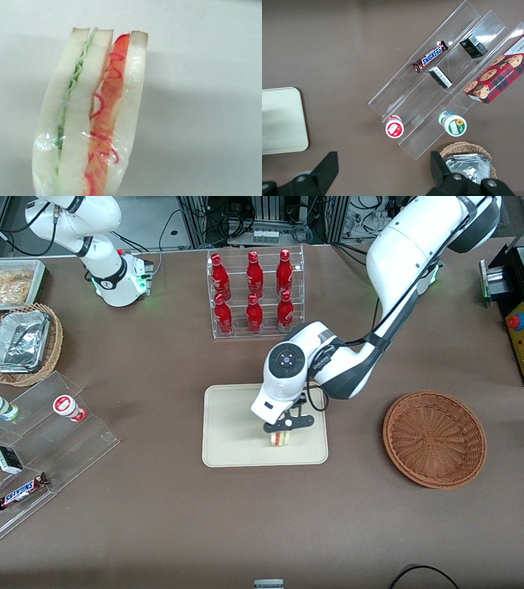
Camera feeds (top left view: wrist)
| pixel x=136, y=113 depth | 0.128 m |
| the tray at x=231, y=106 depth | 0.267 m |
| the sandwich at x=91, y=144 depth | 0.120 m |
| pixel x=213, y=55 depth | 0.255 m |
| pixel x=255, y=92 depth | 0.267 m |
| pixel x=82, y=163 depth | 0.117 m |
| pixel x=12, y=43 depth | 0.231 m |
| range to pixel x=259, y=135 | 0.277 m |
